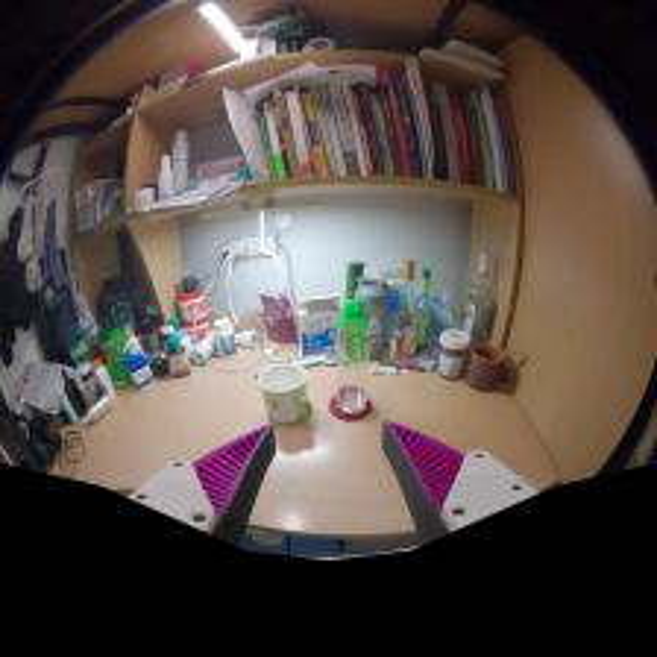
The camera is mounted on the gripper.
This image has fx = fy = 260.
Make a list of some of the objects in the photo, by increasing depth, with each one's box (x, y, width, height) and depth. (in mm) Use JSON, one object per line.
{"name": "book", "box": [285, 91, 29, 85], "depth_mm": 436}
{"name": "book", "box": [299, 88, 29, 88], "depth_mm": 447}
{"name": "book", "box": [370, 91, 26, 85], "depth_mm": 454}
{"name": "white bottle", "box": [158, 155, 15, 44], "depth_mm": 470}
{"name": "white bottle", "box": [173, 132, 15, 62], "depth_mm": 496}
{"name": "brown mug", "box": [466, 343, 50, 50], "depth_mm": 510}
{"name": "white mug", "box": [258, 364, 56, 58], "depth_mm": 530}
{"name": "clear glass bottle", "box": [463, 252, 33, 91], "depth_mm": 598}
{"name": "gray shaker bottle", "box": [355, 276, 35, 85], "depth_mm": 612}

